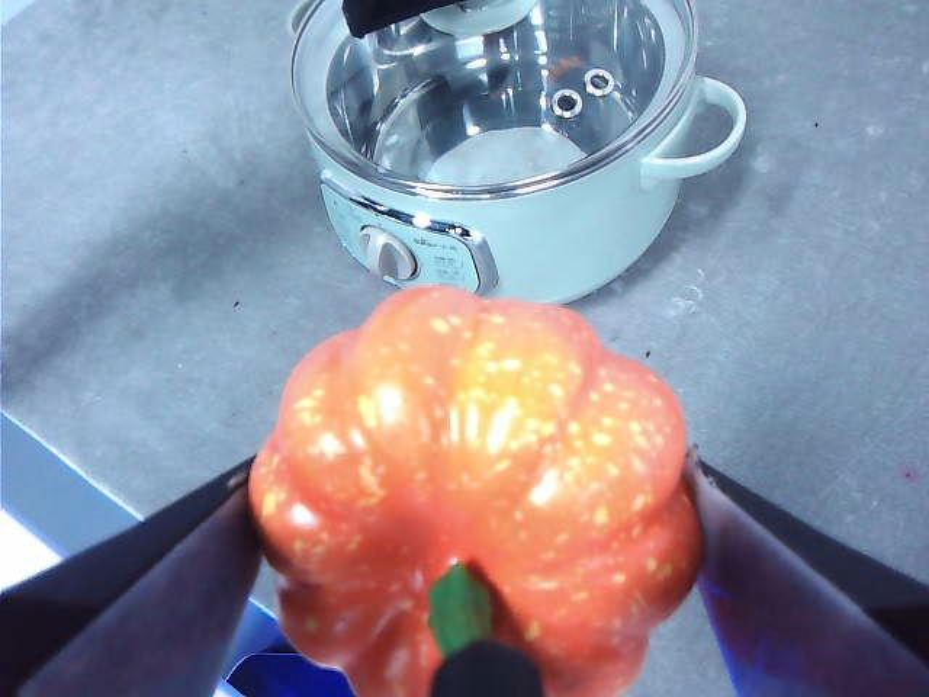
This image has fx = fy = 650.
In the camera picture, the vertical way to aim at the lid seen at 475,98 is up.
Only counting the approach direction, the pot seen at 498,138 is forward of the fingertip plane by forty-two centimetres.
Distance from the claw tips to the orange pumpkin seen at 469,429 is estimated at five centimetres.
